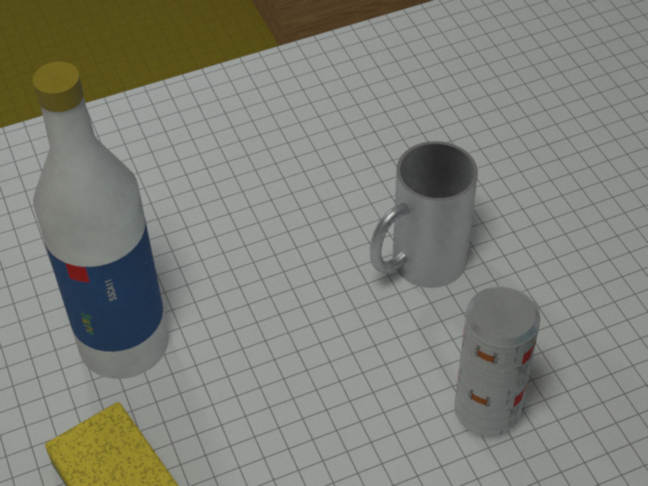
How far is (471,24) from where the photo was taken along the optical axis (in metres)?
1.258

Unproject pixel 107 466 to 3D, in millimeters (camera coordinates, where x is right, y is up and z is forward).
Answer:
(-163, -168, 903)

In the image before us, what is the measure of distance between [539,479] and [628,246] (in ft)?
0.827

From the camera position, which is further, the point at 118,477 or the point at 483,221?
the point at 483,221

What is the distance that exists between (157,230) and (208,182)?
7.2 cm

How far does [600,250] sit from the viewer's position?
3.491ft

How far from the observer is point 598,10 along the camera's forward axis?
4.162 feet

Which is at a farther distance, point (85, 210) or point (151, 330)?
point (151, 330)

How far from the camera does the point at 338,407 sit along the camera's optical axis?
967 millimetres

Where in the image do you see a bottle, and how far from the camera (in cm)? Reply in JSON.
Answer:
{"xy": [96, 236], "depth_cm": 84.7}

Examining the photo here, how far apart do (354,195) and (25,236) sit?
30.2 centimetres

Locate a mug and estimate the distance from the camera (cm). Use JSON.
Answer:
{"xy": [427, 220], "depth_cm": 97.3}

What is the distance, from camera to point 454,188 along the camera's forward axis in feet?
3.361

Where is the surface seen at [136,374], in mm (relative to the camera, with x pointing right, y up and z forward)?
(-154, -108, 988)

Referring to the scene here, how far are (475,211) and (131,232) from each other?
35.9 cm

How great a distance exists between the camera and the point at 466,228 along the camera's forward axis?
0.999 meters

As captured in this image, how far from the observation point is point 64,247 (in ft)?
2.816

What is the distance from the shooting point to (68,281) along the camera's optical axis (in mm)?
894

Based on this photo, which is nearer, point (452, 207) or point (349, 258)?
point (452, 207)
